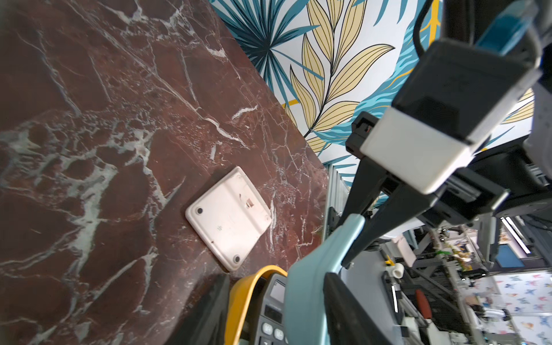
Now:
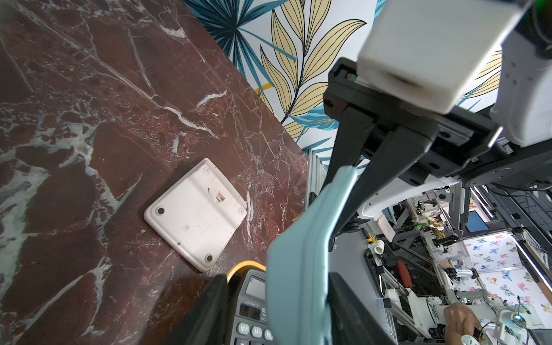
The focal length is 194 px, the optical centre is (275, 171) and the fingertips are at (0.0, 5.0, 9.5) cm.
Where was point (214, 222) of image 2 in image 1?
[243, 226]
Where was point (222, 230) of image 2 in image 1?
[250, 234]
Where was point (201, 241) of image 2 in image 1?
[231, 242]
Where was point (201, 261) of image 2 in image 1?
[230, 261]
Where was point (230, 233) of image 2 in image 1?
[256, 237]
